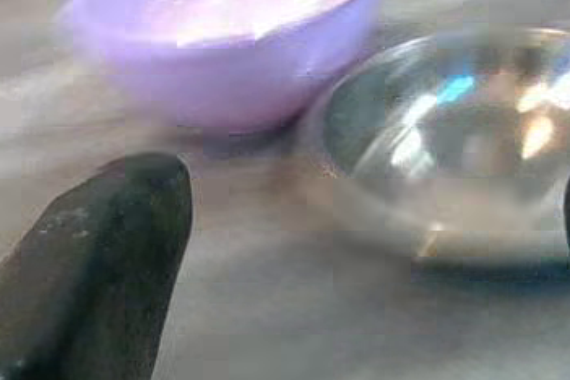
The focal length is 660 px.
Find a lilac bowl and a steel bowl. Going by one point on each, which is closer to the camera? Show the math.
Lilac bowl: at (179, 26), depth ≈ 32.7 cm
Steel bowl: at (442, 151), depth ≈ 25.6 cm
Comparison: 25.6 < 32.7
Answer: steel bowl
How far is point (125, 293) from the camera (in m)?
0.07
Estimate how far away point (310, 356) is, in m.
0.19
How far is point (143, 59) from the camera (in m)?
0.24
